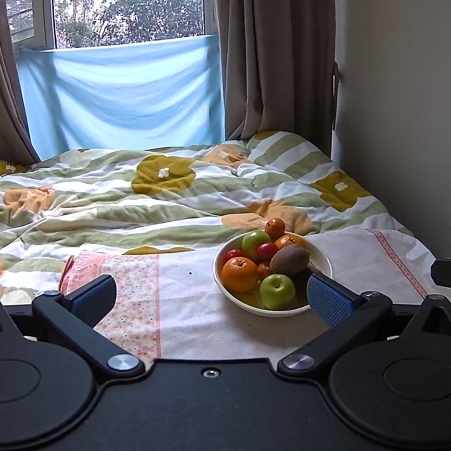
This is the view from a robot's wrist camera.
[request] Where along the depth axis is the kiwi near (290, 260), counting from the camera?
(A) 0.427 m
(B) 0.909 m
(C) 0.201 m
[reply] A
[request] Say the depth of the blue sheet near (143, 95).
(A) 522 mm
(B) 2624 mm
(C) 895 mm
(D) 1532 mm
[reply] D
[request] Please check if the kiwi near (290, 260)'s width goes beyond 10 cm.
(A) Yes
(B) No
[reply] B
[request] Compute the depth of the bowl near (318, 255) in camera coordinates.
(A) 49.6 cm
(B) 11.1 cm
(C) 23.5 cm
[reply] A
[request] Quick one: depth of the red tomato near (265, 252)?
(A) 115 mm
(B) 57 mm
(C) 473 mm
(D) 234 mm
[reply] C
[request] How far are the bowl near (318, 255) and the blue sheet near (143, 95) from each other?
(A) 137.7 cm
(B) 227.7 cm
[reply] A
